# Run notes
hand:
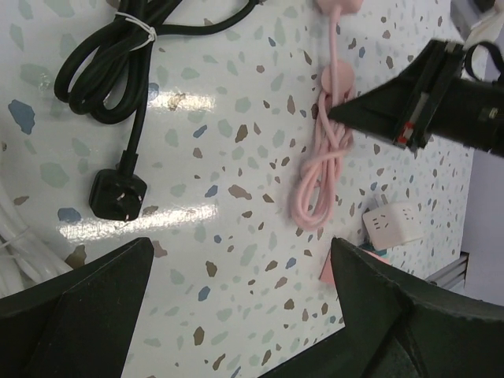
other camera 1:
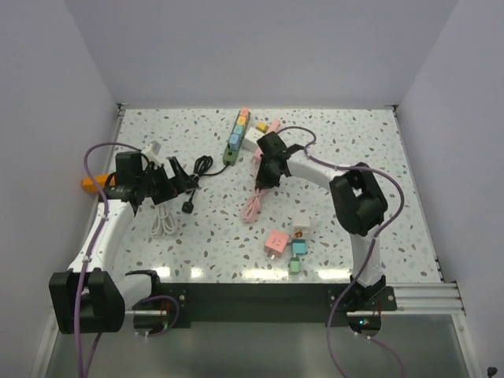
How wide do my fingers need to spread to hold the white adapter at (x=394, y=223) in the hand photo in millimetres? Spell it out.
seventy-nine millimetres
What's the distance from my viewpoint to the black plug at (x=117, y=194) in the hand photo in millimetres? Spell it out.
two hundred twenty millimetres
